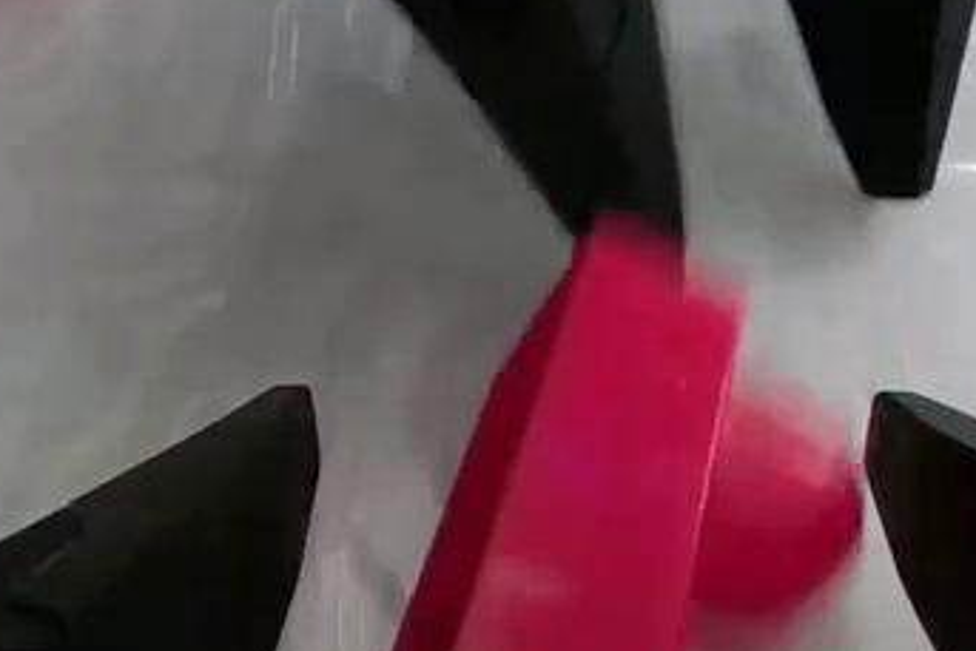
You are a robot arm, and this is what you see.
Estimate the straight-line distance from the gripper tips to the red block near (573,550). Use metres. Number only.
0.033
